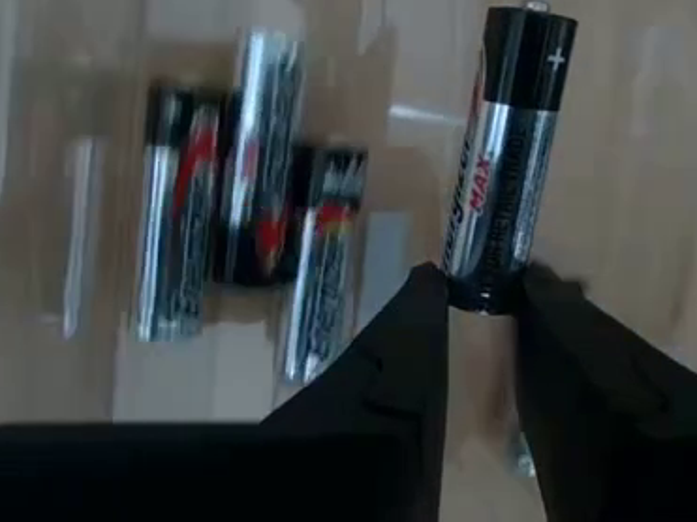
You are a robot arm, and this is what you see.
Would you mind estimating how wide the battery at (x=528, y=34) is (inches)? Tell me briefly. It measures about 0.5 inches.
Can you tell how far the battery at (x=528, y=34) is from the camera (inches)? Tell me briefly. It's roughly 3.6 inches from the lens.
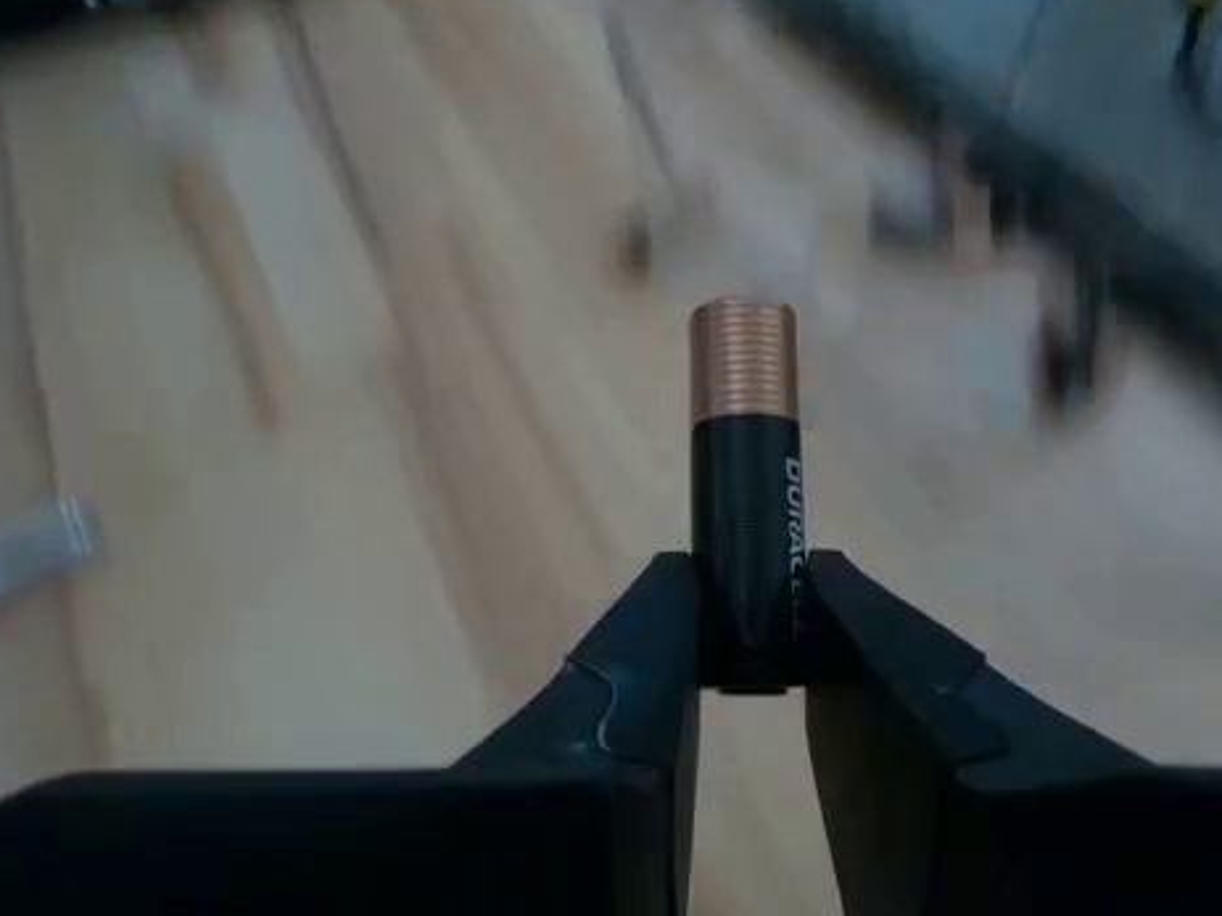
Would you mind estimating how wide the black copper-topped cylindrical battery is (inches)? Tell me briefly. It measures about 0.5 inches.
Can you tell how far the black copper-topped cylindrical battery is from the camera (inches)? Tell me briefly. It's roughly 4.0 inches from the lens.
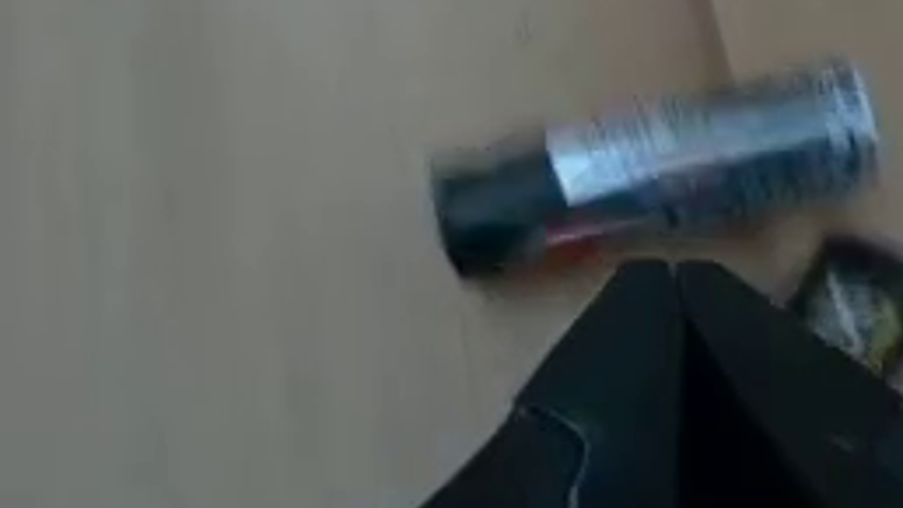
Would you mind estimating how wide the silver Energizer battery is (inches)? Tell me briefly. It measures about 0.6 inches.
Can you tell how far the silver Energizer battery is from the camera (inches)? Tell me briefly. It's roughly 4.8 inches from the lens.
